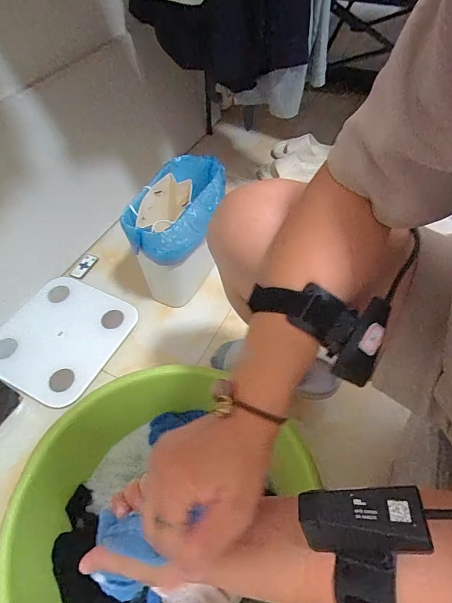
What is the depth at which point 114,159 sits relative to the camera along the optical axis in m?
1.359

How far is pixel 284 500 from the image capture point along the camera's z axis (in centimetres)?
27.6

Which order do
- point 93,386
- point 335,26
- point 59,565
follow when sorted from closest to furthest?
point 59,565
point 93,386
point 335,26

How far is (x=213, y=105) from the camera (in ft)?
3.940

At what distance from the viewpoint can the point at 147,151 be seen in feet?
4.463

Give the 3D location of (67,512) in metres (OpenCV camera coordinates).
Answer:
(-0.275, 0.366, 0.608)

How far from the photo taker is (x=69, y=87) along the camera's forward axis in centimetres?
96.6

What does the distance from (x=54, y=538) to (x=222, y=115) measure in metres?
1.325

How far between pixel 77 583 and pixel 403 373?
59.2 cm

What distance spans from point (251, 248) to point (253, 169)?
0.928 metres

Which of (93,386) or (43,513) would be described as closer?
(43,513)

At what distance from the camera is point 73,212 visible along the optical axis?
1.289 m

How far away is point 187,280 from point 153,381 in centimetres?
33.6

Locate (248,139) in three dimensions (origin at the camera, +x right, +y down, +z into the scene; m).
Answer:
(0.085, -0.617, 1.335)

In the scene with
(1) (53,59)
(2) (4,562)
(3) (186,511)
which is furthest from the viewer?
(1) (53,59)

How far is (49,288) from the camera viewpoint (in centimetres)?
90.8

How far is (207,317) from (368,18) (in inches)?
42.31

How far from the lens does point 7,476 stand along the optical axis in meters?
0.727

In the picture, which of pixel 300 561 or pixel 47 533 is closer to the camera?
pixel 300 561

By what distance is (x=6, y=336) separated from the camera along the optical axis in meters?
0.842

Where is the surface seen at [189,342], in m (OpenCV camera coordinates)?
(-0.088, 0.100, 0.845)

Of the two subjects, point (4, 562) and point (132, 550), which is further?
point (4, 562)

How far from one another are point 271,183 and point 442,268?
198 millimetres
